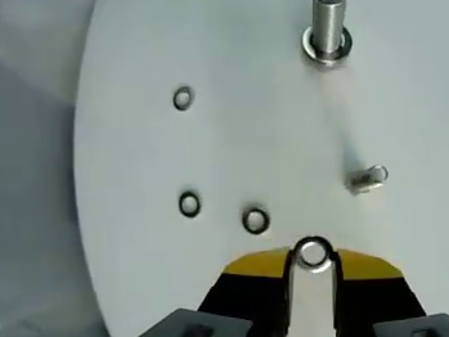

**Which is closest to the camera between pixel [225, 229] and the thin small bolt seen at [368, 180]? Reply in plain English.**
The thin small bolt seen at [368, 180] is closer to the camera.

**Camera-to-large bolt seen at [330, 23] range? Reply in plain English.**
Approximately 0.130 m.

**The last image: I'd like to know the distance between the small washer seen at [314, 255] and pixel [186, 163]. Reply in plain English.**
Approximately 0.113 m.

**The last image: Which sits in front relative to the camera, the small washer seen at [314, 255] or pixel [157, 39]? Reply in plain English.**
The small washer seen at [314, 255].

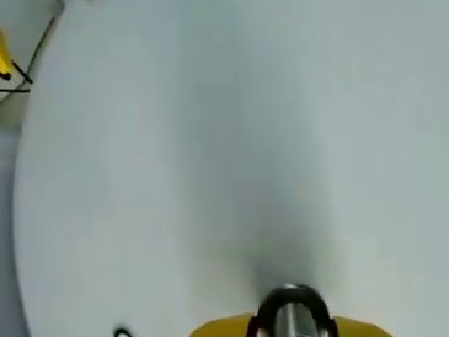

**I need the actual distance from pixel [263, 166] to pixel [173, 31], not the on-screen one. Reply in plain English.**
roughly 0.147 m

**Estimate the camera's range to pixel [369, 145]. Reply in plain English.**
The camera is 0.140 m from pixel [369, 145].

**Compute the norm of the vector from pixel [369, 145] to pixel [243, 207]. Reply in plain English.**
The distance is about 0.085 m.

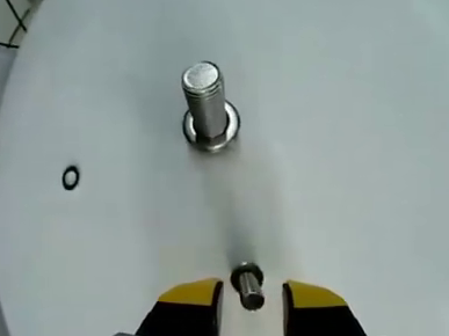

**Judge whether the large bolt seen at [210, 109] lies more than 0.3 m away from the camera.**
No

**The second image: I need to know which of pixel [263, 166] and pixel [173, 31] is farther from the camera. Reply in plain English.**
It's pixel [173, 31].

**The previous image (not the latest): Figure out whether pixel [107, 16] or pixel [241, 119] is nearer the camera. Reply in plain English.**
Pixel [241, 119] is closest.

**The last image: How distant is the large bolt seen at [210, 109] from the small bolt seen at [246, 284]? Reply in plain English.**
Looks like 0.093 m.

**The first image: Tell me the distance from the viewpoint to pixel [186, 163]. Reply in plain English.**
The camera is 0.200 m from pixel [186, 163].

